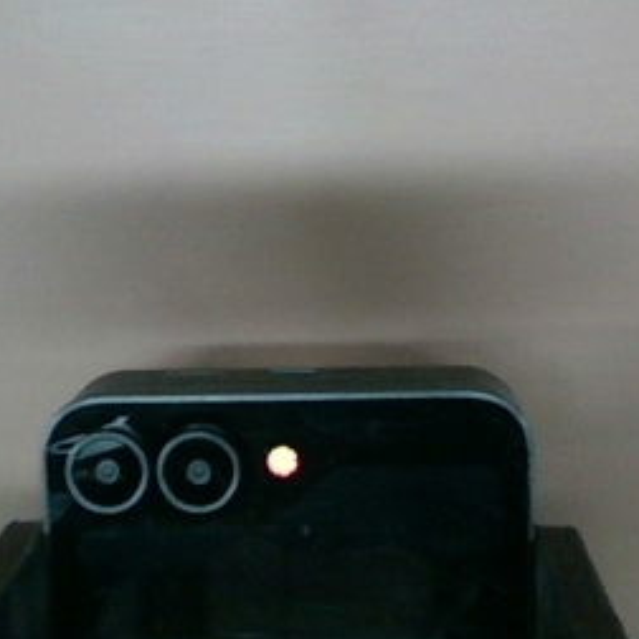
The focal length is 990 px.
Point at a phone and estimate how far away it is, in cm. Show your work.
Location: (290, 548)
Edge pixels: (51, 578), (531, 578)
Apparent size = 531 − 51 = 480 px
Actual size ≈ 7.0 cm
Distance from the camera = focal length × actual size / apparent size = 990 × 7.0 / 480 = 14.4 cm
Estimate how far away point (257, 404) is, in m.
0.140
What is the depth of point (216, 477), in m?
0.141
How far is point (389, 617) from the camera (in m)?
0.143
